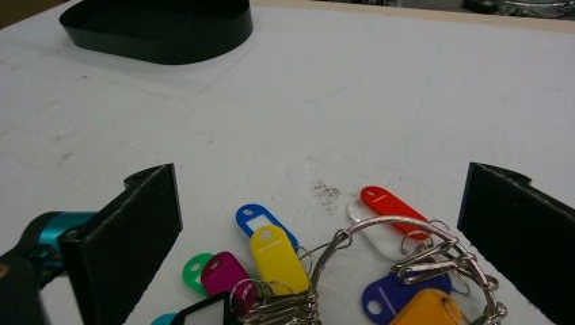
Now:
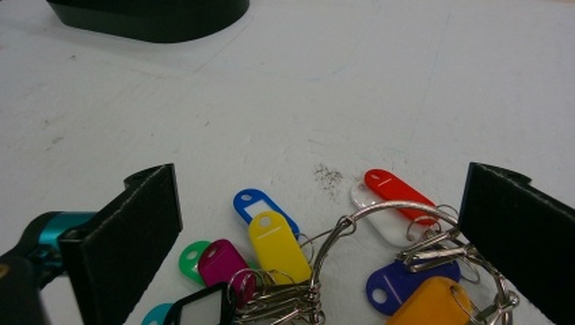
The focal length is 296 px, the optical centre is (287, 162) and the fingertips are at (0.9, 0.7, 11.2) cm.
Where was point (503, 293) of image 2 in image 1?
[492, 304]
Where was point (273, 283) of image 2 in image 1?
[273, 294]
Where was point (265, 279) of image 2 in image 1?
[265, 290]
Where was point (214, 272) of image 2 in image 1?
[217, 283]
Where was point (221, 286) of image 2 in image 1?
[223, 296]
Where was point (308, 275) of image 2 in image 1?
[306, 286]
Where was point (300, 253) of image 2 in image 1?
[299, 265]
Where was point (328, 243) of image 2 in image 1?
[326, 255]
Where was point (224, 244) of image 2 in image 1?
[226, 256]
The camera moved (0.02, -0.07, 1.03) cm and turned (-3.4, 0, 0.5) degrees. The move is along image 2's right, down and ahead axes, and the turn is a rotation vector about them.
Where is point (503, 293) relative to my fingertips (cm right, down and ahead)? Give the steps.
Same point in image 1: (492, 304)
Lens distortion: small
Corrected for the turn = (492, 304) rotated by (3.4, 0, -0.5) degrees = (488, 281)
Disparity in x = 488 - 503 = -15 px
Pixels from centre = 488 - 287 = 201 px
Depth = (focal length * move right - pixels from centre * move ahead) / disparity = (296 * 0.02 - 201 * 1.03) / (-15) = (5.92 - 207.03) / (-15) = -201.11 / (-15) = 13.4 cm
Right of the camera = (x - centre x) * depth / focal length = (503 - 287) * 13.4 / 296 = 9.8 cm
Down from the camera = (y - centre y) * depth / focal length = (293 - 162) * 13.4 / 296 = 5.9 cm
From the fingertips = (right, down, depth) - fingertips = (9.8, 5.9, 13.4) - (0.9, 0.7, 11.2) = (8.9, 5.2, 2.2) cm
Is that point where the fingertips would close? no
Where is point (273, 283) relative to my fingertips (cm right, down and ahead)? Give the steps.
Same point in image 1: (273, 294)
Lens distortion: small
Corrected for the turn = (273, 294) rotated by (3.4, 0, -0.5) degrees = (274, 274)
Disparity in y = 274 - 283 = -9 px, too small to triangulate
Depth ~ 13.8 cm
Right of the camera = (x - centre x) * depth / focal length = (273 - 287) * 13.8 / 296 = -0.7 cm
Down from the camera = (y - centre y) * depth / focal length = (283 - 162) * 13.8 / 296 = 5.6 cm
From the fingertips = (right, down, depth) - fingertips = (-0.7, 5.6, 13.8) - (0.9, 0.7, 11.2) = (-1.6, 4.9, 2.6) cm
Is that point where the fingertips would close? no
